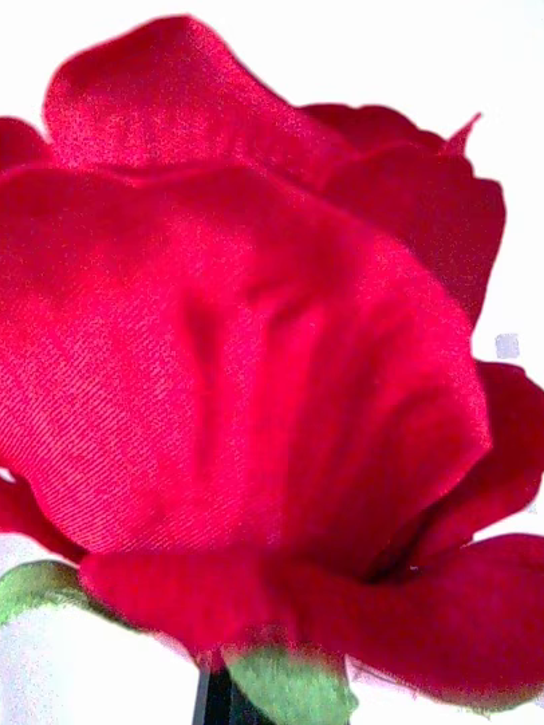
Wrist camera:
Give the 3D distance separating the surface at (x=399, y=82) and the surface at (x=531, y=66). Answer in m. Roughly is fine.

0.13 m

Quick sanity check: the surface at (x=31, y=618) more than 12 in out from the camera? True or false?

false

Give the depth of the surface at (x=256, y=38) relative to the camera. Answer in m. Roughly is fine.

0.28 m

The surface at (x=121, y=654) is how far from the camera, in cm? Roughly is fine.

23 cm

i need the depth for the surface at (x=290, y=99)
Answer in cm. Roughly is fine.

29 cm

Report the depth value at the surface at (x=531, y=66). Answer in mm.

377 mm

